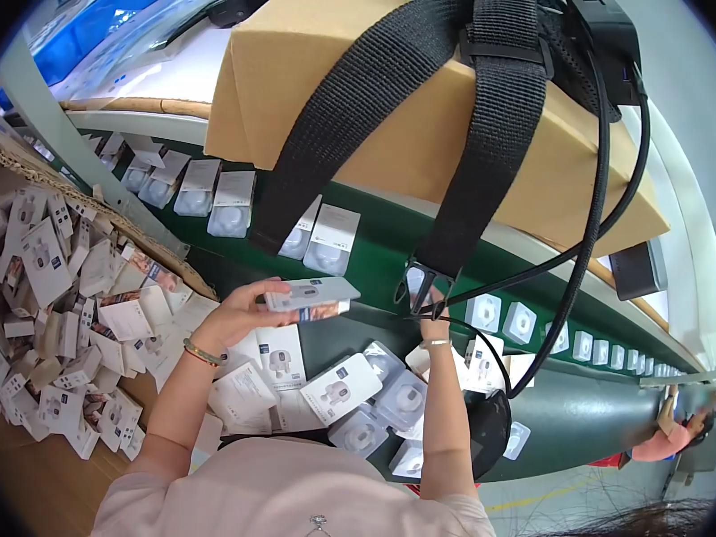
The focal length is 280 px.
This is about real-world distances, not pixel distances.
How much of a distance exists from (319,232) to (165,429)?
461mm

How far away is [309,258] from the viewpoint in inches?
22.41

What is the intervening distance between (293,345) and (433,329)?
255 millimetres

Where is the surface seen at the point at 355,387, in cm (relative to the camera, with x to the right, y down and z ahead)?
(-0.4, 22.0, 47.4)

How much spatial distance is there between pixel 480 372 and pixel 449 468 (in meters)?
0.303

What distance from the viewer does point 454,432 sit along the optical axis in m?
0.342

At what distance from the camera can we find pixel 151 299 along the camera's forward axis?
38.7 centimetres

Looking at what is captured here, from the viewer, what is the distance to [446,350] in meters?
0.418

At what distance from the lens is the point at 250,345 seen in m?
0.450

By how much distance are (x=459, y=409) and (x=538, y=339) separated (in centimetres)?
44.6

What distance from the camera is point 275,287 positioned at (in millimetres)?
399

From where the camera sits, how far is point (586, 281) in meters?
0.200

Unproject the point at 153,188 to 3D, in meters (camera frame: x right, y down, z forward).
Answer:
(-0.510, -0.201, 0.524)

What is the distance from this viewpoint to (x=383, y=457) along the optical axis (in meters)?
0.482

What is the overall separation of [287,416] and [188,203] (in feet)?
1.701

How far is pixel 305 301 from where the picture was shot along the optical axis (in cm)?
38.5

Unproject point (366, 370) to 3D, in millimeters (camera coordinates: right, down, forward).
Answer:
(15, 189, 486)

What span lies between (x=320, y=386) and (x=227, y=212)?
413 millimetres
